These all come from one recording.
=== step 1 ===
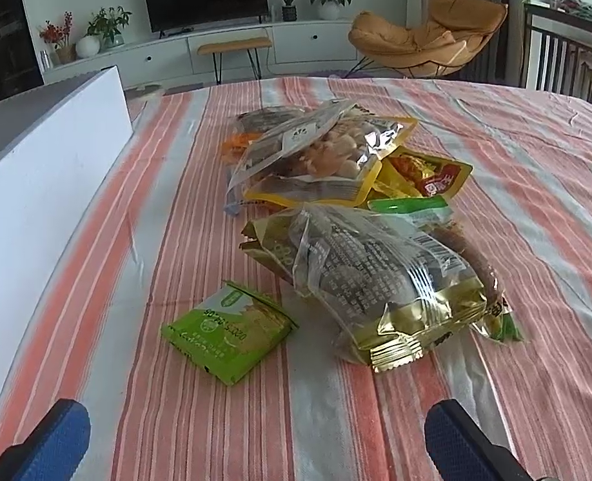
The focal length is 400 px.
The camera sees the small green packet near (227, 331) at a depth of 0.201 m.
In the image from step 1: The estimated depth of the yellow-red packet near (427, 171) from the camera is 0.332 m.
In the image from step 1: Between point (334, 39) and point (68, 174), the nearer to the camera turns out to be point (68, 174).
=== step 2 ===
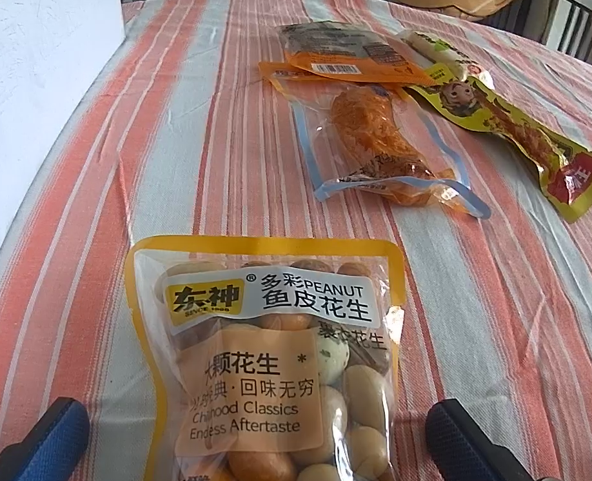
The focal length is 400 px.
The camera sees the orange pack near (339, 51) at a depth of 0.268 m.
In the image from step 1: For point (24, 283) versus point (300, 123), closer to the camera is point (24, 283).
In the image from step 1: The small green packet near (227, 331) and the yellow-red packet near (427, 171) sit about 0.228 m from each other.
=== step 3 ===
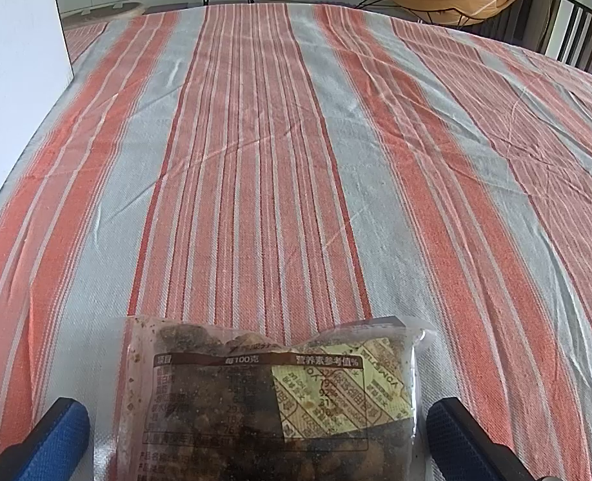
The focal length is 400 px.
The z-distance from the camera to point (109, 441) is 0.095 m.
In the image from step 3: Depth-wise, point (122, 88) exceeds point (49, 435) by 0.166 m.
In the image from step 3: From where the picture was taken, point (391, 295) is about 0.140 m away.
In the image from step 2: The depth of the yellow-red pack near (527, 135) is 0.216 m.
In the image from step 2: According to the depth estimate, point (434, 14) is 0.447 m from the camera.
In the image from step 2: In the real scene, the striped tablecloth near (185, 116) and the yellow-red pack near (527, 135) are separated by 0.208 m, point to point.
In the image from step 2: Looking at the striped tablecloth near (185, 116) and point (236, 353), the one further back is the striped tablecloth near (185, 116).
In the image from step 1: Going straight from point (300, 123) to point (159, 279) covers 0.160 m.
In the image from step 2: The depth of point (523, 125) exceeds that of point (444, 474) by 0.129 m.
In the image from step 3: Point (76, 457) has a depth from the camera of 0.085 m.
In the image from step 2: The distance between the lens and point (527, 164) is 0.217 m.
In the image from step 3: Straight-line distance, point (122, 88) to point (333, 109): 0.142 m.
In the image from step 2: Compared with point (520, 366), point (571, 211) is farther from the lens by 0.063 m.
